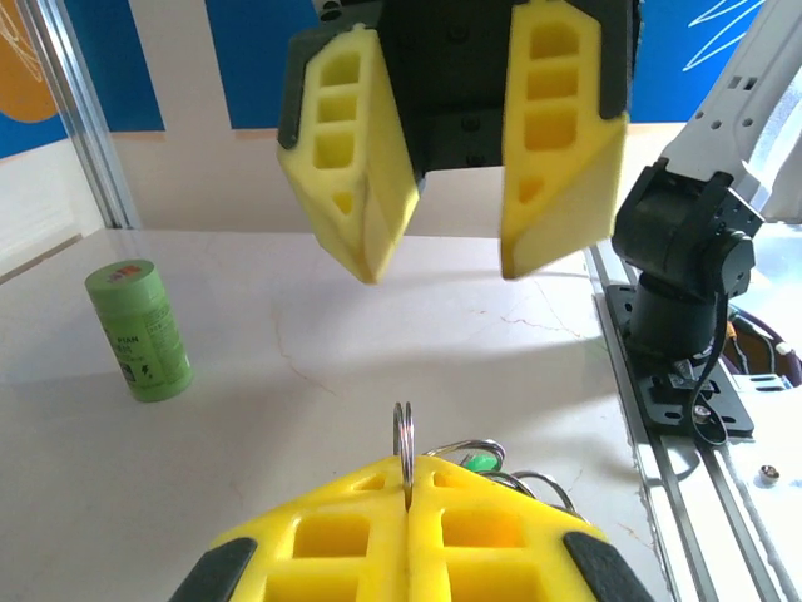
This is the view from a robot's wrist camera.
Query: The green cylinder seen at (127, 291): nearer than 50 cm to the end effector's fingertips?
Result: yes
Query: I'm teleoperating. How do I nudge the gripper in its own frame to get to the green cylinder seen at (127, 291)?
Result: left by 20.2 cm, then down by 7.5 cm, then forward by 25.1 cm
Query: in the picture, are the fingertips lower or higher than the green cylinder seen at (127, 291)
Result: lower
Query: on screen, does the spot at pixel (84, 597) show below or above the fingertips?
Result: below
